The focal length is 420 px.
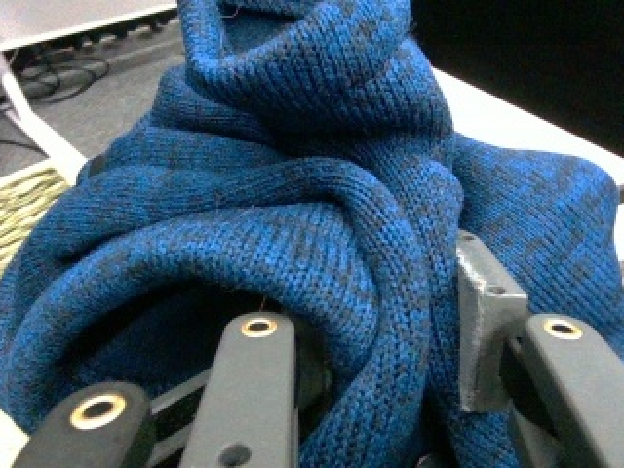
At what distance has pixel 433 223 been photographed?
9.3 centimetres

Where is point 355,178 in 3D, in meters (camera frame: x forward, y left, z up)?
(0.090, -0.010, 0.012)

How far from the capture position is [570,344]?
64 millimetres

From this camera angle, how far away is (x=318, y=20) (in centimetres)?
8.6

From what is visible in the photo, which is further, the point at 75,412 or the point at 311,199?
the point at 311,199

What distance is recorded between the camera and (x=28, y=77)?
1.644 m

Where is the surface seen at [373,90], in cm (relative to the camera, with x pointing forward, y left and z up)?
(9.2, -1.4, 3.1)

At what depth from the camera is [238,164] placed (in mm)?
110

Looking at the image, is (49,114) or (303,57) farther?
(49,114)

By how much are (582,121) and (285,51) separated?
0.820 meters

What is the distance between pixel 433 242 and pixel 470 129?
52.1 centimetres

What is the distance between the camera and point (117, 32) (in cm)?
189.7

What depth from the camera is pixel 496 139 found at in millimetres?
547

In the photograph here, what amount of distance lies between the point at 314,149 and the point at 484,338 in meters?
0.060

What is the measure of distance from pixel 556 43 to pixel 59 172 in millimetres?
772

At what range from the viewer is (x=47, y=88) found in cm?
160.3

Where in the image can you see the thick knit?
(324, 195)

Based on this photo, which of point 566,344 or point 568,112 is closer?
point 566,344
